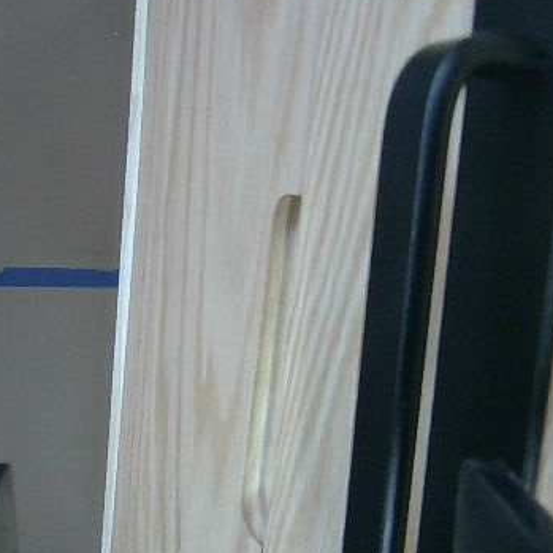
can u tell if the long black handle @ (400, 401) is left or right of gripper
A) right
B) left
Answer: A) right
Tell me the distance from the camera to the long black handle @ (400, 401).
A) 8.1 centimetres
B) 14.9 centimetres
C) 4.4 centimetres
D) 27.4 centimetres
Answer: B) 14.9 centimetres
